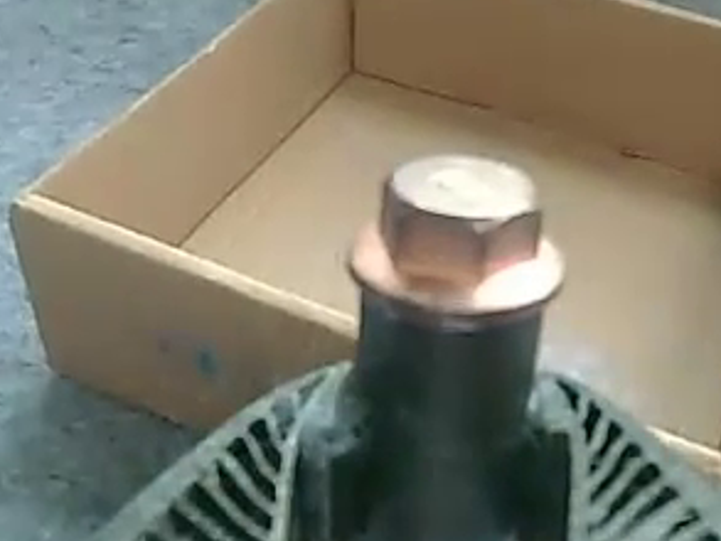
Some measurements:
[INFO] the spot at (65,520) observed depth: 24.5 cm
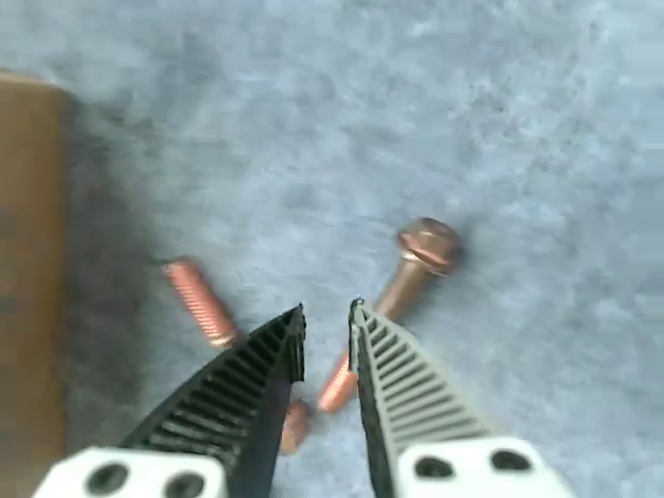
[INFO] the spot at (218,236) observed depth: 15.0 cm
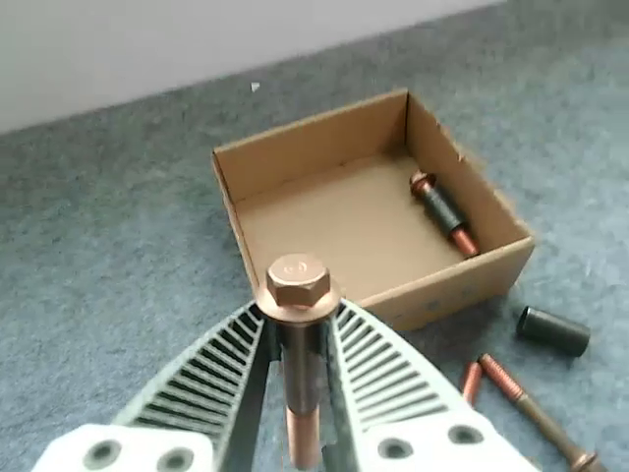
[INFO] the spot at (328,265) observed depth: 30.5 cm
